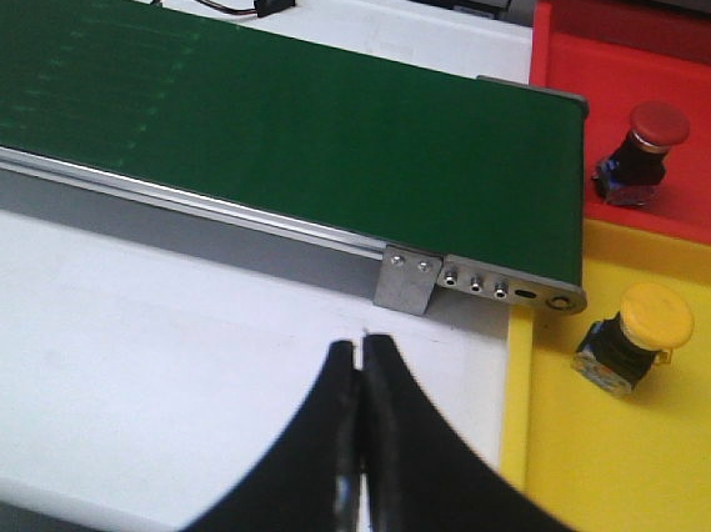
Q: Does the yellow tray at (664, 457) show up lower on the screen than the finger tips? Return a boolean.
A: True
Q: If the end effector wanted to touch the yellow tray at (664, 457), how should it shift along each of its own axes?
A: Right by 17.1 cm, down by 18.0 cm, forward by 18.6 cm
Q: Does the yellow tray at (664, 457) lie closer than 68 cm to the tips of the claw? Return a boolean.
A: True
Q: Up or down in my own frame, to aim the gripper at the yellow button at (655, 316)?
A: Down
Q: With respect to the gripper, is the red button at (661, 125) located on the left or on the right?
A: Right
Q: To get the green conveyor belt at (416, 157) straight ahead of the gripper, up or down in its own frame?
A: Down
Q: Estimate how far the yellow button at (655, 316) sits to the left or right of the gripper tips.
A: Right by 14.9 cm
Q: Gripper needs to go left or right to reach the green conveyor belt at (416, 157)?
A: Right
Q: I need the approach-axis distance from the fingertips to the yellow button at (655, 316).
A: 18.3 cm
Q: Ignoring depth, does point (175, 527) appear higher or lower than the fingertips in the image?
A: Lower
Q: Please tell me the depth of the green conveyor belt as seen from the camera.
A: 37.8 cm
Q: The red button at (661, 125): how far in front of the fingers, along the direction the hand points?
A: 29.8 cm
